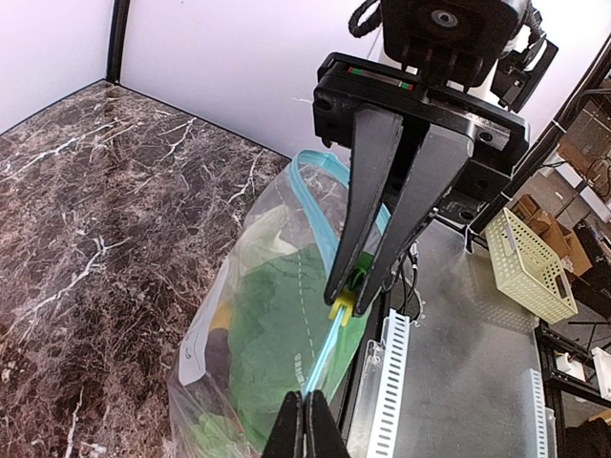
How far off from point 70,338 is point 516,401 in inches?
27.82

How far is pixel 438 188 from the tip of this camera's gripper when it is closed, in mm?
88

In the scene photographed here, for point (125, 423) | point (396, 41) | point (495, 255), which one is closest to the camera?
point (396, 41)

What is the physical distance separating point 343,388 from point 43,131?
689 millimetres

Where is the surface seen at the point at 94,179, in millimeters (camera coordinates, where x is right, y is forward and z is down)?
(-332, 463, -83)

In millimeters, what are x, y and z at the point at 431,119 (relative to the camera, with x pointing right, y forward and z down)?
(53, 116, -43)

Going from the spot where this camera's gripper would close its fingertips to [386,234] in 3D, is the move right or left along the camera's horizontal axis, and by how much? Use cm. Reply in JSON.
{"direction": "right", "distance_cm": 3.0}

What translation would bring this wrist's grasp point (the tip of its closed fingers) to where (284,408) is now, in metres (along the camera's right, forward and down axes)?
(-0.006, -0.014, -0.006)

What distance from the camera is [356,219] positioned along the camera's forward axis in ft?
0.401

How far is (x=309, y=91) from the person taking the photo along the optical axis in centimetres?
64.8

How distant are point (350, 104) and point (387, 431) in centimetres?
39.8

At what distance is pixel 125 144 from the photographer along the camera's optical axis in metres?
0.542

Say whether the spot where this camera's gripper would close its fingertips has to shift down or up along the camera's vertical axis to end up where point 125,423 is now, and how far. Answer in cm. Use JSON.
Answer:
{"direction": "down", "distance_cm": 14.7}

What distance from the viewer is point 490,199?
14.5 cm

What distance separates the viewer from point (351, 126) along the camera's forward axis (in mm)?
146

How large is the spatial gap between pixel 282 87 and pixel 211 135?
0.597ft

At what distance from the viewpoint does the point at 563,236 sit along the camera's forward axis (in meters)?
2.688

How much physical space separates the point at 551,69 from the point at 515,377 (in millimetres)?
605

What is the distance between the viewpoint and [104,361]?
0.992 ft

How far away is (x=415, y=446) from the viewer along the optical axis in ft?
1.157

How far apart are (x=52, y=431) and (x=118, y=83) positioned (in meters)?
0.825

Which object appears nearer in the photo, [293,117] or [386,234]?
[386,234]

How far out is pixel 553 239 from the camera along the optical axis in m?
2.645

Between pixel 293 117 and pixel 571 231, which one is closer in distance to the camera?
pixel 293 117

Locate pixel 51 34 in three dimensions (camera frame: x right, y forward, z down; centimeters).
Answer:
(-51.2, 45.9, -40.7)

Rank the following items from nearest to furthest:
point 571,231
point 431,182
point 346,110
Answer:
point 431,182
point 346,110
point 571,231

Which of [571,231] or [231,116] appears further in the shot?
[571,231]
